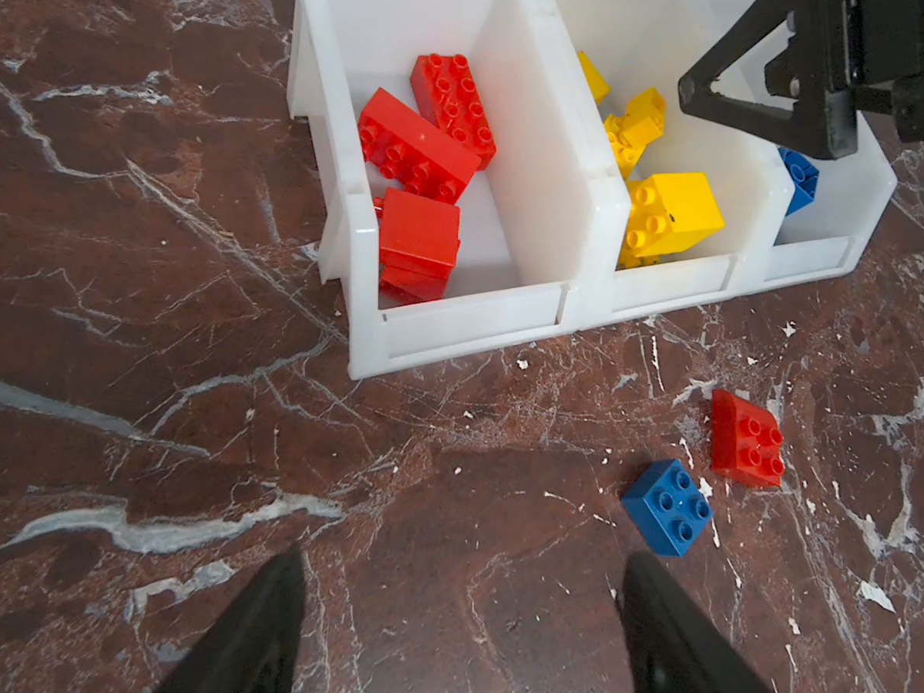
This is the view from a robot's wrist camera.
Does the blue plastic brick @ (x=667, y=509) fall inside the left half of the frame?
(a) yes
(b) no
b

Turn the picture a quarter turn clockwise: would the red lego @ (x=415, y=156) be below or above the small yellow lego @ (x=673, y=216)?
(a) below
(b) above
b

Which direction, left or right as seen in the image, should the small yellow lego @ (x=673, y=216) be nudged to get it closer to the red lego @ (x=415, y=156)?
(a) right
(b) left
b

